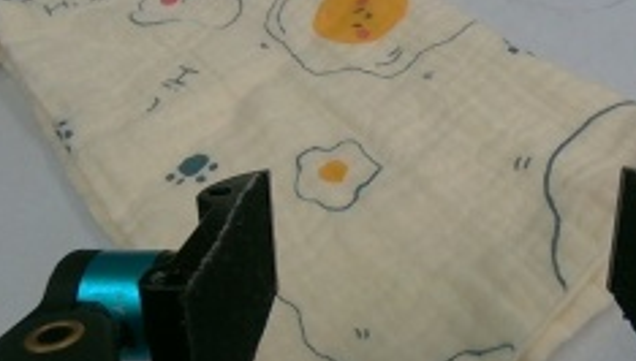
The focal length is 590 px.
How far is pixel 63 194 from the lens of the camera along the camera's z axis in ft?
0.707

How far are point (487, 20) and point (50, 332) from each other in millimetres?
201

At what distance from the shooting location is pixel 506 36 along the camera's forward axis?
219 mm

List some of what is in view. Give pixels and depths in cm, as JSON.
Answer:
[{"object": "cloth", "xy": [351, 150], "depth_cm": 19.7}]

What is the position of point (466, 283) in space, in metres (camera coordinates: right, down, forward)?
(0.041, 0.028, 0.157)

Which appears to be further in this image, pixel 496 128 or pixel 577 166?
pixel 496 128

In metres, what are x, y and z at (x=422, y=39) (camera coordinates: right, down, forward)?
(0.039, -0.052, 0.214)

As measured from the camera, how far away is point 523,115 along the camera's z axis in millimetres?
184

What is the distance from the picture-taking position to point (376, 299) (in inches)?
6.38

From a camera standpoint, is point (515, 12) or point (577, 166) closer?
point (577, 166)

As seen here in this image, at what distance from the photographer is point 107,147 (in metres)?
0.225

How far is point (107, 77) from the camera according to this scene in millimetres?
250

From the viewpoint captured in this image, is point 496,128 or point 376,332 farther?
point 496,128

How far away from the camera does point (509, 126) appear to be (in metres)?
0.185

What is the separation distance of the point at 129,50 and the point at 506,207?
17.3 centimetres

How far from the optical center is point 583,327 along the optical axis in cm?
14.4

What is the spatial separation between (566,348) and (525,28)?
129 mm

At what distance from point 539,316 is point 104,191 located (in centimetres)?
14.8
